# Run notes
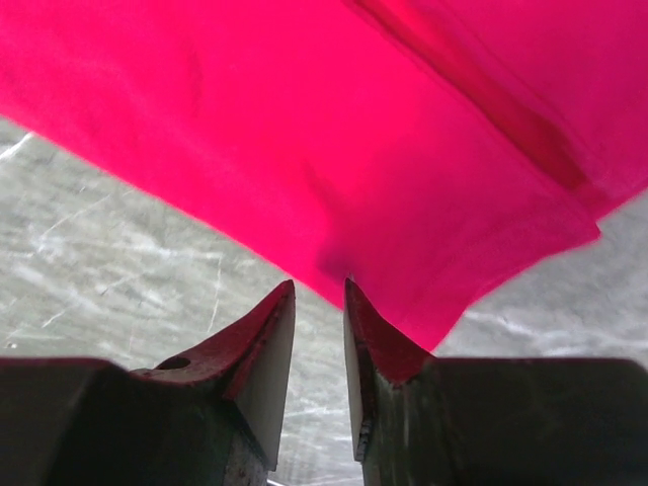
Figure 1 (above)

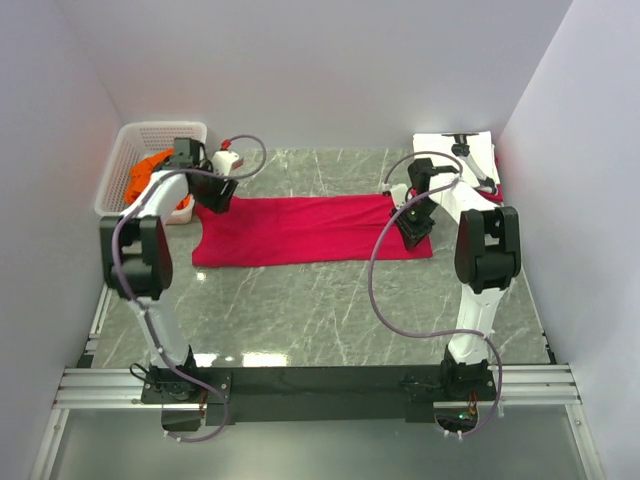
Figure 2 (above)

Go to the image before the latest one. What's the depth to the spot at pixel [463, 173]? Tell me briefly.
13.6 cm from the camera.
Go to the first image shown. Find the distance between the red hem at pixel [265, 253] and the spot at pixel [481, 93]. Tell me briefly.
Straight line: 10.5 cm.
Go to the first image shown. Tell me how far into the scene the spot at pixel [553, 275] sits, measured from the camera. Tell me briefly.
About 16.5 cm from the camera.
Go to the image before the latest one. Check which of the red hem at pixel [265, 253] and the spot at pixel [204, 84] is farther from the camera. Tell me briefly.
That's the red hem at pixel [265, 253].
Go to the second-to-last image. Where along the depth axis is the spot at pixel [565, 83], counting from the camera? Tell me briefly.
I'd say 11.3 cm.
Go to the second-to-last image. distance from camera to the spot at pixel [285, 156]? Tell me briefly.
Looks like 14.2 cm.
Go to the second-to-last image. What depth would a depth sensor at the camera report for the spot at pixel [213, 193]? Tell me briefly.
Roughly 15.7 cm.
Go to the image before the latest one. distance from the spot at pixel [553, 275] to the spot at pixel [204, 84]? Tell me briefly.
It's about 15.3 cm.
